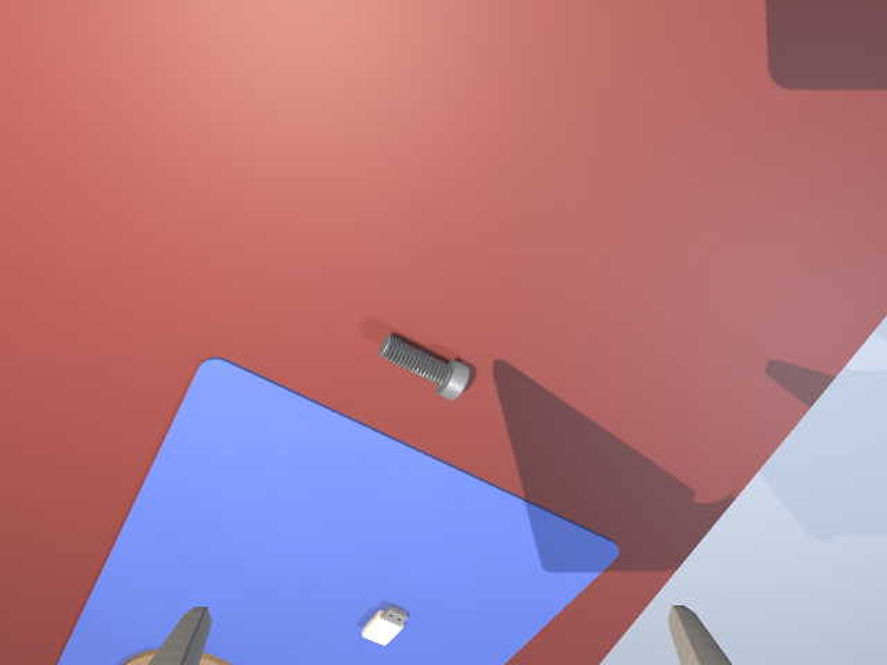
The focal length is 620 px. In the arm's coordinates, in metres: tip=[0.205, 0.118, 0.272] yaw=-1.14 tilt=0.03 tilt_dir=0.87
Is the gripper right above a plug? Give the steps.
Plug: at (384, 625)
Spot straight below the gripper: (446, 239)
Offset right in the picture: about -0.038 m
Offset up in the picture: about -0.259 m
Picture right, in the arm's axes = (cos(yaw), sin(yaw)) = (cos(-1.14), sin(-1.14)) = (0.418, -0.909)
Picture up, in the arm's axes = (-sin(yaw), cos(yaw)) = (0.909, 0.418)
Move = offset right * picture right + offset up * picture up = -0.038 * (0.418, -0.909) + (-0.259) * (0.909, 0.418) = (-0.251, -0.074) m
New position = tip + move = (0.205, 0.118) + (-0.251, -0.074) = (-0.046, 0.044) m
Length of the move = sqrt((-0.251)^2 + (-0.074)^2) = 0.262 m
Lined up (within 0.02 m)? 0.262 >= 0.02, so no
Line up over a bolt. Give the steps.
Bolt: at (427, 367)
Spot straight below the gripper: (446, 239)
Offset right in the picture: about -0.009 m
Offset up in the picture: about -0.061 m
Picture right, in the arm's axes = (cos(yaw), sin(yaw)) = (cos(-1.14), sin(-1.14)) = (0.418, -0.909)
Picture up, in the arm's axes = (-sin(yaw), cos(yaw)) = (0.909, 0.418)
Move = offset right * picture right + offset up * picture up = -0.009 * (0.418, -0.909) + (-0.061) * (0.909, 0.418) = (-0.059, -0.017) m
New position = tip + move = (0.205, 0.118) + (-0.059, -0.017) = (0.146, 0.101) m
Length of the move = sqrt((-0.059)^2 + (-0.017)^2) = 0.061 m
Lined up before moving (within 0.02 m)? 0.061 >= 0.02, so no
